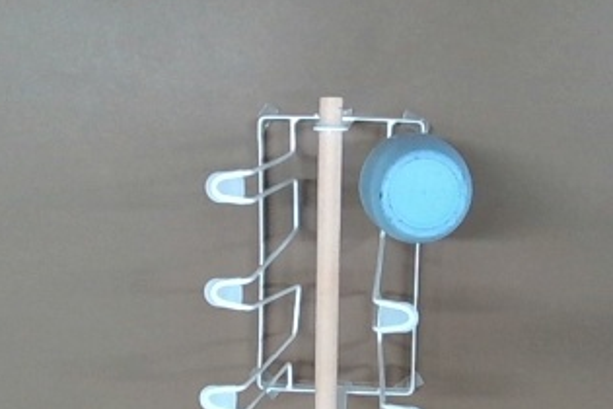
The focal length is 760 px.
In order to be centred horizontally, the cup would have to be shifted to the left.
the on-screen vertical direction for getting the cup to the holder near (327, 298) is down
